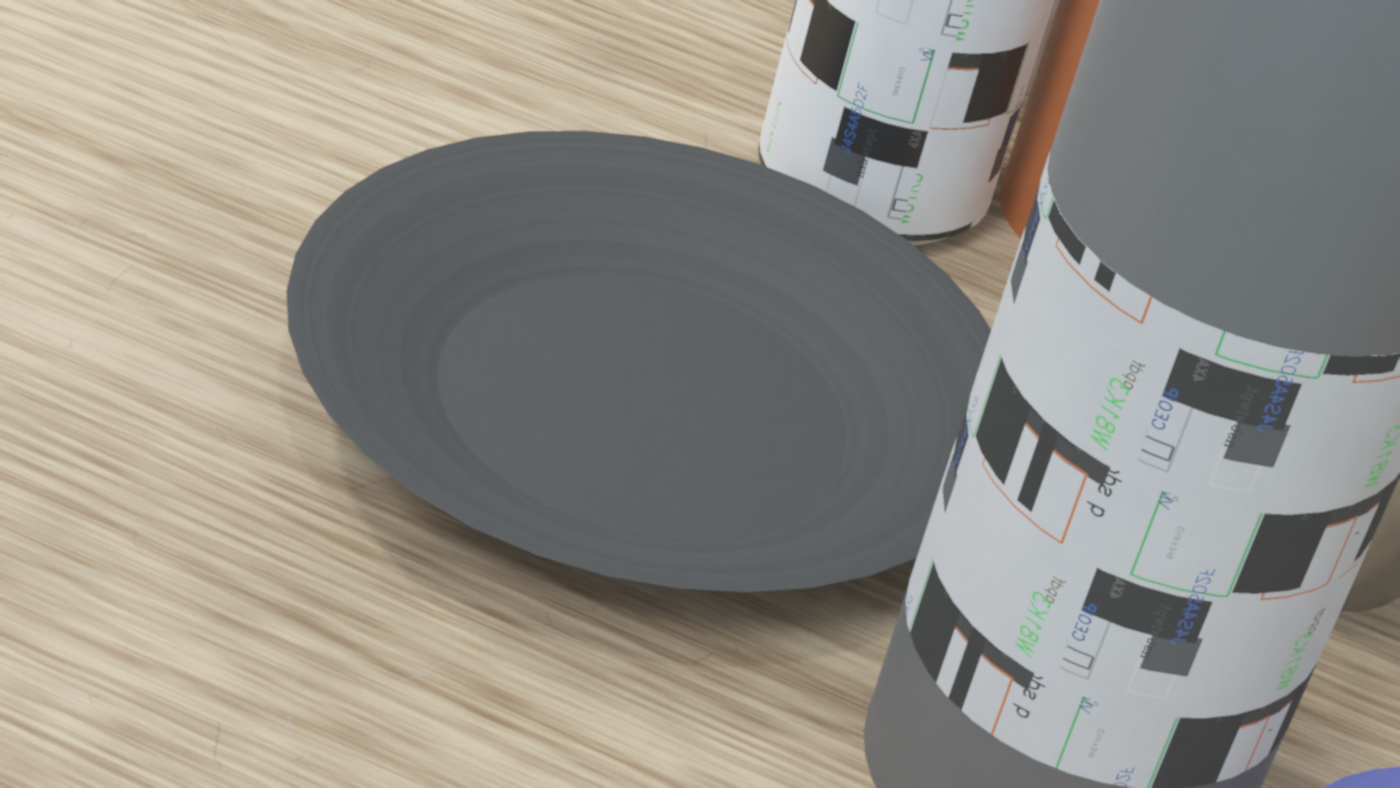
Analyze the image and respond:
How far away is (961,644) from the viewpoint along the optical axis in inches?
24.82

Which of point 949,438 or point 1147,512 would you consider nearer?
point 1147,512

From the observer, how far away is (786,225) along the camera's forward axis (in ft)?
2.658

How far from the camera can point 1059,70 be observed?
2.735 ft

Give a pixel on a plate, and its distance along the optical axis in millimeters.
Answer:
(639, 357), 772 millimeters

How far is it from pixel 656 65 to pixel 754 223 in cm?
10.3

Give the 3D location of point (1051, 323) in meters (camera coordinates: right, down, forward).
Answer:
(0.068, -0.014, 0.586)

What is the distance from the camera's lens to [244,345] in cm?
74.9

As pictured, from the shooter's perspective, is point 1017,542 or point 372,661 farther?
point 372,661

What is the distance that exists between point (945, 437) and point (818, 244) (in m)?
0.080

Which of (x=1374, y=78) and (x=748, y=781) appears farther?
(x=748, y=781)

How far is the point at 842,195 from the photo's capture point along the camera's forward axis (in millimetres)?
829

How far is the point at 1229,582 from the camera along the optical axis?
1.948 feet

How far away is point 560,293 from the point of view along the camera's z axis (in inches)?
30.98

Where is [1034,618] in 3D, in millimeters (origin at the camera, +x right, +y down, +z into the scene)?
(68, 46, 612)

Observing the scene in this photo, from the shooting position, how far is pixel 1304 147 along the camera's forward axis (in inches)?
21.03

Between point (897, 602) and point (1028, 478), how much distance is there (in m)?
0.127

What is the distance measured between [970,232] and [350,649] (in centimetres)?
26.3
